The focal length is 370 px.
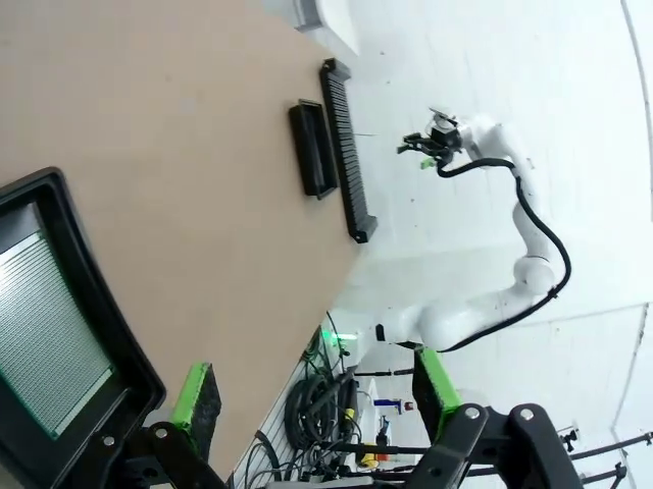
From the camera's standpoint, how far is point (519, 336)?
2.049 metres

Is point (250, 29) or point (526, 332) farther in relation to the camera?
point (526, 332)

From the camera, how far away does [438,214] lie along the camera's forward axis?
2.050m

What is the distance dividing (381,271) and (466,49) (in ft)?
4.654

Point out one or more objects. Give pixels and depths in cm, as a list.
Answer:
- pale striped board (46,347): 18.7 cm

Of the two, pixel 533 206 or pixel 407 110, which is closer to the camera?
pixel 533 206

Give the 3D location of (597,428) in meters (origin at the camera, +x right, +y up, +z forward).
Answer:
(2.192, -1.446, 2.127)

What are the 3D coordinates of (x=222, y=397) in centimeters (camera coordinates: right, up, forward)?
(-11.1, -16.3, 37.0)

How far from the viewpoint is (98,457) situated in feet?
0.248

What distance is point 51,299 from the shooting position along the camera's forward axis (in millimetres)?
198

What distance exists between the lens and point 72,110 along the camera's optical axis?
22.0cm

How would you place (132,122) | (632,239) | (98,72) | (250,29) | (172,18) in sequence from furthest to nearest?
(632,239) > (250,29) > (172,18) > (132,122) > (98,72)

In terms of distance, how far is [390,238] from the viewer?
2166 millimetres

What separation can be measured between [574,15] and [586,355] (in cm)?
216.3

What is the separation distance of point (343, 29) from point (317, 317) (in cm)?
114.0

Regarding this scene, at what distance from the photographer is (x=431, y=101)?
1.887m

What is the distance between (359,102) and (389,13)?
57.3cm

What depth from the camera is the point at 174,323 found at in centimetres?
31.9
